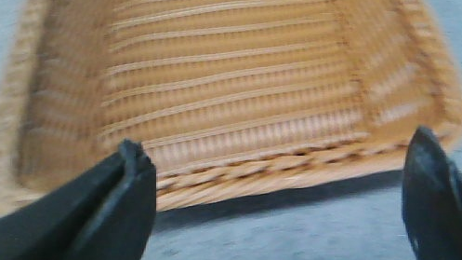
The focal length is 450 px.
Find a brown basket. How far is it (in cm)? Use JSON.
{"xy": [235, 23], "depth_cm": 34.0}
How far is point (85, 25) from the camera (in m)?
0.313
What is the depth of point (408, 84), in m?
0.271
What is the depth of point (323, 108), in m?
0.297
